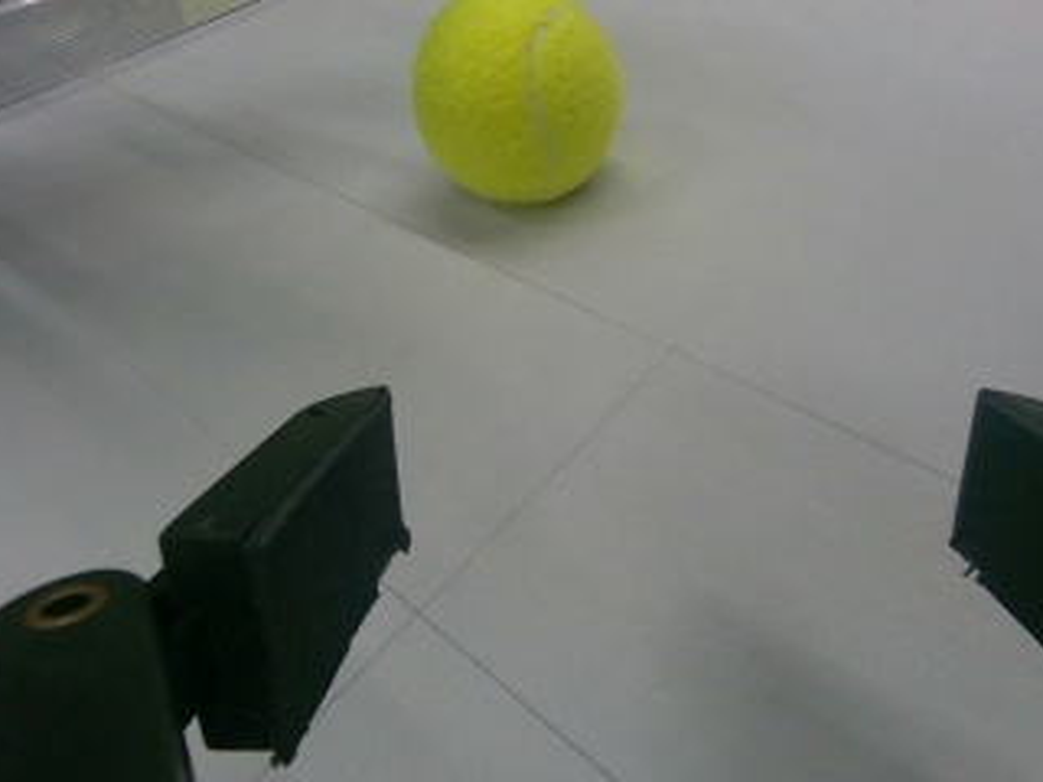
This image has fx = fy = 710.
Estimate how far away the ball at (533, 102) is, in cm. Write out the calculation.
Actual size ≈ 6.2 cm
Opposite edges: (415, 102), (620, 102)
Apparent size = 620 - 415 = 205 px
Distance from the camera = focal length × actual size / apparent size = 710 × 6.2 / 205 = 21.5 cm
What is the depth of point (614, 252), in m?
0.225
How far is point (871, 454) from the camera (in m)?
0.165
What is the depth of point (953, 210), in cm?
22.4
